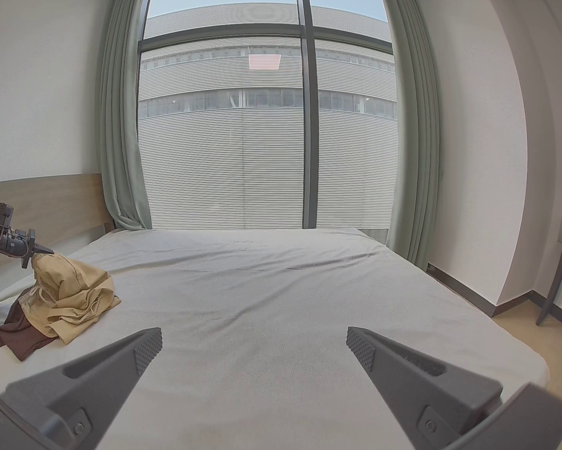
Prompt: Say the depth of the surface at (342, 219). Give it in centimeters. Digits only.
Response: 158

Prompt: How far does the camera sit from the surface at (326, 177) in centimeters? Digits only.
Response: 150

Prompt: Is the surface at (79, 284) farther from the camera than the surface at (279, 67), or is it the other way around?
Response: surface at (279, 67)

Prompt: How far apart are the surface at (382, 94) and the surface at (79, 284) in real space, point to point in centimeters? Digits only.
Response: 218

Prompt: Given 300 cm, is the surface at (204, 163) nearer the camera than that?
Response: yep

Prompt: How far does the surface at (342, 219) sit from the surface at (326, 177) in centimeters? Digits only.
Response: 35

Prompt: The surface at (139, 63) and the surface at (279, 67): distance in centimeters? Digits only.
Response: 118

